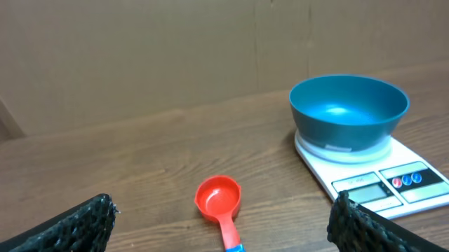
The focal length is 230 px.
Aligning the TCP with the white scale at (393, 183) requires a shift to the right.
The side of the gripper that the blue bowl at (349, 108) is on is the right.
In the pointing direction, the distance still to close between the jaws and the blue bowl is 32 cm.
Ignoring sideways offset, the white scale is ahead of the fingertips along the gripper's pointing direction by 17 cm.
Depth-wise, along the approach, the scoop at (217, 197) lies in front of the fingers by 19 cm.
The off-center distance of the scoop at (217, 197) from the gripper centerline is 1 cm left.
